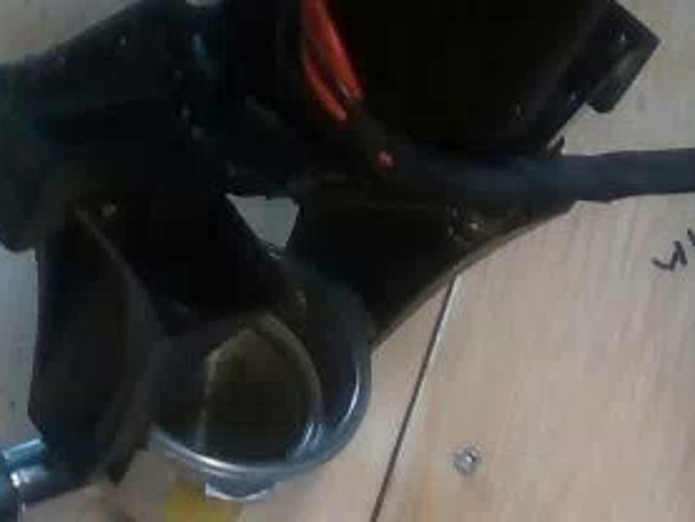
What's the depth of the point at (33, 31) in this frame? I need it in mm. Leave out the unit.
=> 382
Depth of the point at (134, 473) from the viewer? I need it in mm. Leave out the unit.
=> 298
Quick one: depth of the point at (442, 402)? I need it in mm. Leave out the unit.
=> 362
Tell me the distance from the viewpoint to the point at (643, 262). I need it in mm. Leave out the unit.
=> 401
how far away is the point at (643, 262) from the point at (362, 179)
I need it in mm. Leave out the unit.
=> 171
